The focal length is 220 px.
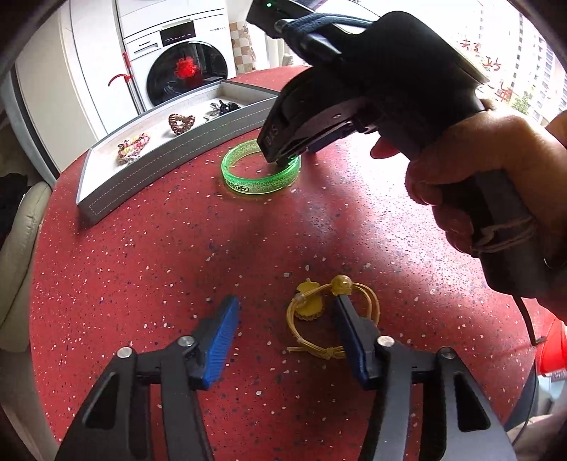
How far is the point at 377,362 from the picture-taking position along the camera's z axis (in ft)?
0.216

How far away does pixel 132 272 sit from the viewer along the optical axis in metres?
0.146

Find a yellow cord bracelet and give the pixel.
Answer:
(325, 312)

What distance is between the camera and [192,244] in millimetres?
158

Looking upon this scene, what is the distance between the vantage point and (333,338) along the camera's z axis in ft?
0.379

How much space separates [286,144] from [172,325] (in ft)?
0.428

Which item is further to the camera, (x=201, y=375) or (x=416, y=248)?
(x=416, y=248)

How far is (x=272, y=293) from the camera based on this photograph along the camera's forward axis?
13.4cm

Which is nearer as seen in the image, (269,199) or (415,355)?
(415,355)

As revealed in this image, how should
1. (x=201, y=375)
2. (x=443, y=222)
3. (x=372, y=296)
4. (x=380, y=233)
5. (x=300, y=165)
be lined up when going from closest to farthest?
1. (x=201, y=375)
2. (x=443, y=222)
3. (x=372, y=296)
4. (x=380, y=233)
5. (x=300, y=165)

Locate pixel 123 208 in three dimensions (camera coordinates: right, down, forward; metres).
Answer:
(-0.178, -0.037, 0.190)

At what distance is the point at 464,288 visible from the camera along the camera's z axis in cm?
12.3

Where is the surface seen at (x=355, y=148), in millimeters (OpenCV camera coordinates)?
(78, -104, 219)

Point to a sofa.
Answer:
(17, 248)

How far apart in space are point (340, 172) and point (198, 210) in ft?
0.440

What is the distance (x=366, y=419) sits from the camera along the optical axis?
8.6 centimetres

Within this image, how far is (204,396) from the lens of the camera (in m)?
0.098

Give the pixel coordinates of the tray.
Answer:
[148, 167]

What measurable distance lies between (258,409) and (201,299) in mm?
78
